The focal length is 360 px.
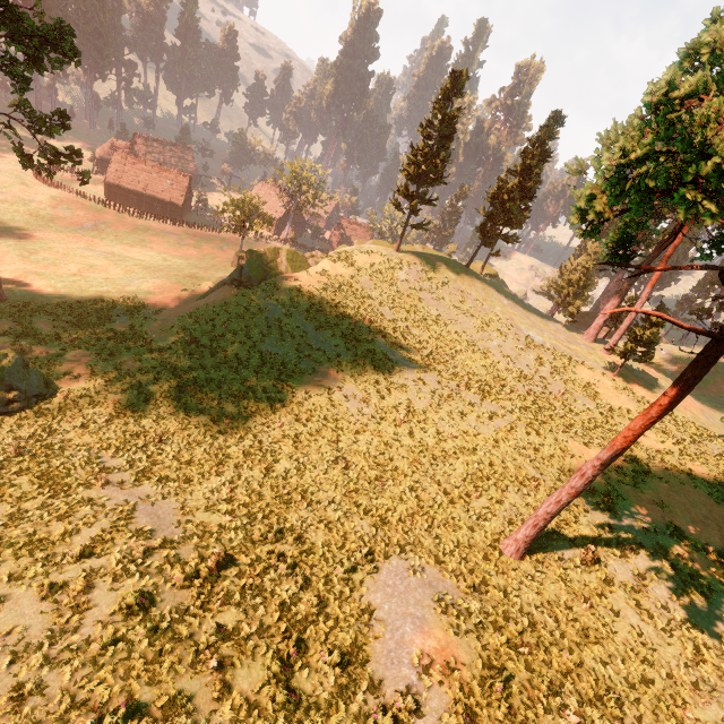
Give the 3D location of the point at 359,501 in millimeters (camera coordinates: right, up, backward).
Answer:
(-122, -6015, -15586)

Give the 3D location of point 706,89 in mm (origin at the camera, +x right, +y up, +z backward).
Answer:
(7062, 5578, -7422)

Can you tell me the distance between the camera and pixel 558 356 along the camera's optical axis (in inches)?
1328

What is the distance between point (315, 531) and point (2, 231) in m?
51.4

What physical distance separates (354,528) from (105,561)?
26.9ft

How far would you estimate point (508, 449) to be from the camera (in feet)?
62.4

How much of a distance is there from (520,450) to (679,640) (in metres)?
8.67

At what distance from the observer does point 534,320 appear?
4119 centimetres

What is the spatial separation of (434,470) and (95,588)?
13.3 meters

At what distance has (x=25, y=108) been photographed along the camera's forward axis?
22562mm

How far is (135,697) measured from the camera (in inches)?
300

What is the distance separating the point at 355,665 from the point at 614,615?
9.36 metres

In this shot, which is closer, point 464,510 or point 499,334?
point 464,510

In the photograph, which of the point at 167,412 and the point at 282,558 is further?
the point at 167,412

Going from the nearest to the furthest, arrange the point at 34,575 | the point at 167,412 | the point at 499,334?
the point at 34,575 < the point at 167,412 < the point at 499,334

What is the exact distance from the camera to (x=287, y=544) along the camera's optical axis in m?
13.1

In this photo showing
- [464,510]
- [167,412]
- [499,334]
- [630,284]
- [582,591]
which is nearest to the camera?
[582,591]

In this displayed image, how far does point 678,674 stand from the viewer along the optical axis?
35.7 feet

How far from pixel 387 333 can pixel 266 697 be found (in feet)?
80.1

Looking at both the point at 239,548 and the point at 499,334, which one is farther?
the point at 499,334

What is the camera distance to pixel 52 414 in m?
18.2

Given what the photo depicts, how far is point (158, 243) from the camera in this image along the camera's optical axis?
53031 mm

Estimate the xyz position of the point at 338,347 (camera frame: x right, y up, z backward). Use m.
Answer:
(-1.65, 1.00, -25.69)
